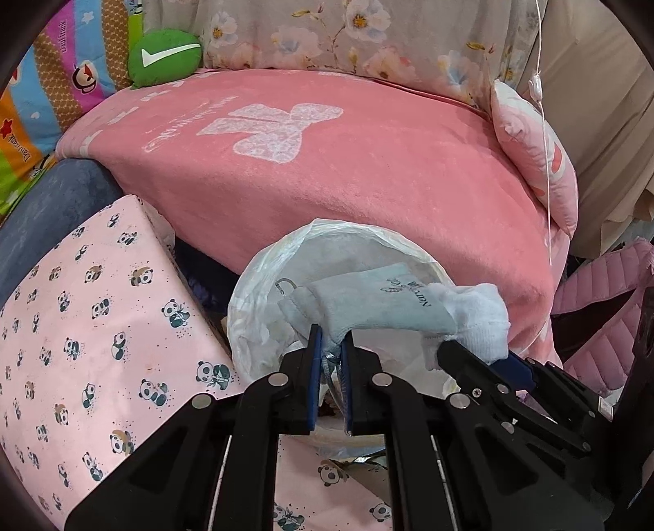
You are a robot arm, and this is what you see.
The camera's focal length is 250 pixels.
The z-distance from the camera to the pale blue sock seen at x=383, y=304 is 12.2 cm.
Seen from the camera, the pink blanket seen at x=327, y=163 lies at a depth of 33.6 cm.
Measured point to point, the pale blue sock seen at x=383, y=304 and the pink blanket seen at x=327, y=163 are 27.3 cm apart.
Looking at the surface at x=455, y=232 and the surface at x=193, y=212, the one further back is the surface at x=193, y=212.
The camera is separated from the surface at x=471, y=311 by 12.0 cm.
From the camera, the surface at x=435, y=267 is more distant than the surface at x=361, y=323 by 16.4 cm.
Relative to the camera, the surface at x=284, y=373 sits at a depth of 8.4 cm.
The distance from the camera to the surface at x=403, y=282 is 13.7 cm.
